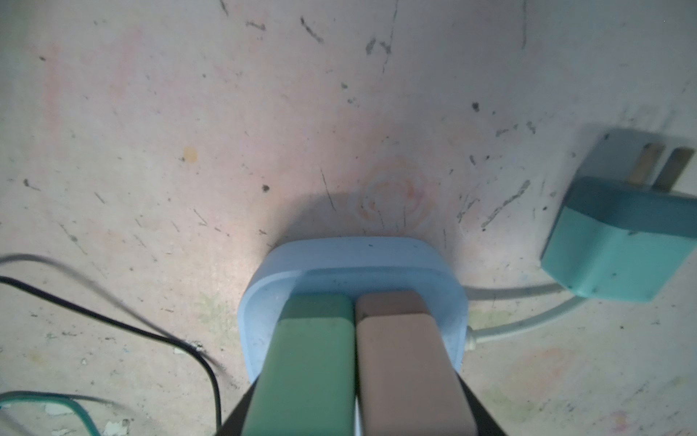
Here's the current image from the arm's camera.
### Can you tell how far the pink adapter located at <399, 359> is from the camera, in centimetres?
6.8 centimetres

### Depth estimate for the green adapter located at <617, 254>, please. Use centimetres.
9.8 centimetres

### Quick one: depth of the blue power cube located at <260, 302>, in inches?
3.7 inches

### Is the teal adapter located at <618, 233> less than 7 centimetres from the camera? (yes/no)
no

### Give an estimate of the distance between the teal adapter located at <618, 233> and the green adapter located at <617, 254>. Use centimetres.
0.9 centimetres

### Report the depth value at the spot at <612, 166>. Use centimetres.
11.0 centimetres

